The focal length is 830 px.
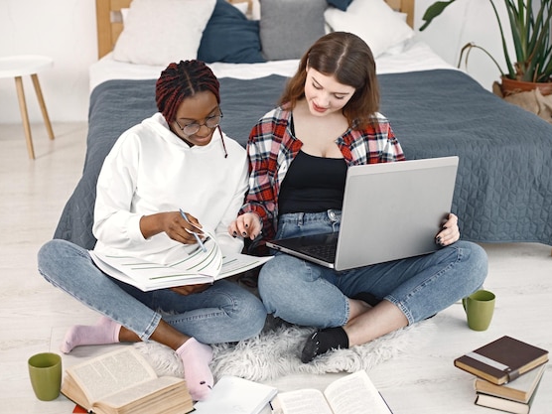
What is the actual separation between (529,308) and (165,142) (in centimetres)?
120

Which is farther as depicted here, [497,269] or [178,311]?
[497,269]

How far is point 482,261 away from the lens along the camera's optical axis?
87.0 inches

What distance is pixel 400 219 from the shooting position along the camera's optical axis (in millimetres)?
2115

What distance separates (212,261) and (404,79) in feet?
6.26

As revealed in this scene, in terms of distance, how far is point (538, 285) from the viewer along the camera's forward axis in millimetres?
2643

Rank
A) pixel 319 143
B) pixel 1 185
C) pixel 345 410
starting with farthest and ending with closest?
1. pixel 1 185
2. pixel 319 143
3. pixel 345 410

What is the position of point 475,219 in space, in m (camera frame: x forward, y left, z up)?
(2.74, -0.66, -0.04)

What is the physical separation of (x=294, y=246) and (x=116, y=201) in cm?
47

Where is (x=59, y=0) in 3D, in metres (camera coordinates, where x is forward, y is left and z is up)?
(4.24, 1.11, 1.06)

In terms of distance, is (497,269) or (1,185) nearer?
(497,269)

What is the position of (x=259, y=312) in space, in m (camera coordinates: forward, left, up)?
(2.13, 0.04, -0.27)

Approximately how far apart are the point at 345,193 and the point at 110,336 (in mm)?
740

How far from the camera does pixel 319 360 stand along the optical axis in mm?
2118

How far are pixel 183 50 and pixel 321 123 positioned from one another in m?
1.70

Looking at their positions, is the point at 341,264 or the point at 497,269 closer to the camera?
the point at 341,264

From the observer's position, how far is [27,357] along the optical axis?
7.08 feet

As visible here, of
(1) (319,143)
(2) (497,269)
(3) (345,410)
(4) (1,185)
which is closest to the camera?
(3) (345,410)

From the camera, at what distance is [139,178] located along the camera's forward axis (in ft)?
6.93

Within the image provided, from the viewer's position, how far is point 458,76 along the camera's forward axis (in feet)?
11.9

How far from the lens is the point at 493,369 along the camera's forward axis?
1947 millimetres

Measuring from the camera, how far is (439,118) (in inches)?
118

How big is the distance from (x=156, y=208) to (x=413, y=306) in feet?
2.37
